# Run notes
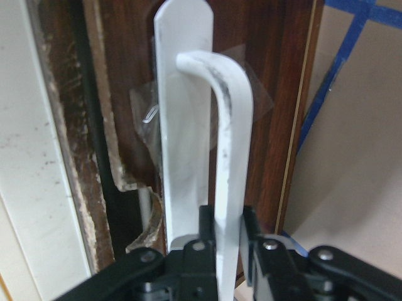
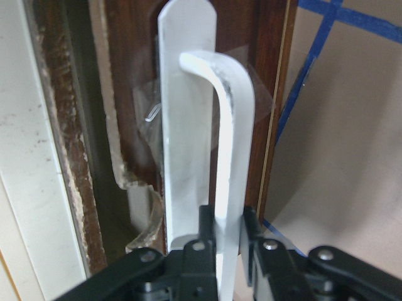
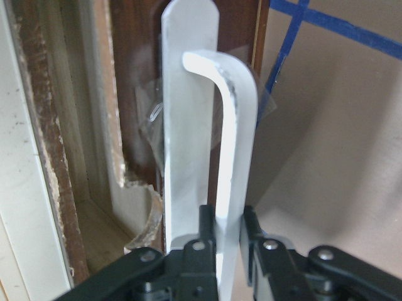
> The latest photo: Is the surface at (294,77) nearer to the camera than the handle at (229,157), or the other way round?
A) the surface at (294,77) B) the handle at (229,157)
B)
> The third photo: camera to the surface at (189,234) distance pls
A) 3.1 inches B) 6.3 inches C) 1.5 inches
B)
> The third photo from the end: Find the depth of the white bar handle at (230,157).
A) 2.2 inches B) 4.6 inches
B)
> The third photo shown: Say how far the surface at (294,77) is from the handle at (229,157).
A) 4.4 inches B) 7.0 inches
B)
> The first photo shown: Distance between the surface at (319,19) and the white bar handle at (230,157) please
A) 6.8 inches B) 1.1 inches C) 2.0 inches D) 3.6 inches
A)
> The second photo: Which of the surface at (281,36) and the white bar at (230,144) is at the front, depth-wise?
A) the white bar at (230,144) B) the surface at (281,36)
A)
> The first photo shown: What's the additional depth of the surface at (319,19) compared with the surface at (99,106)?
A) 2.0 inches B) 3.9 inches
B)
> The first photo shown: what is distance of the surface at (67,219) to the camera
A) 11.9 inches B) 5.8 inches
B)
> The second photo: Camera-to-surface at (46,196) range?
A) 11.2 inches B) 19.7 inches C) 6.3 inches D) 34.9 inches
C)
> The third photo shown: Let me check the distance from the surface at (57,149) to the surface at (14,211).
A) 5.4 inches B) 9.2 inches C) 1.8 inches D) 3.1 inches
C)
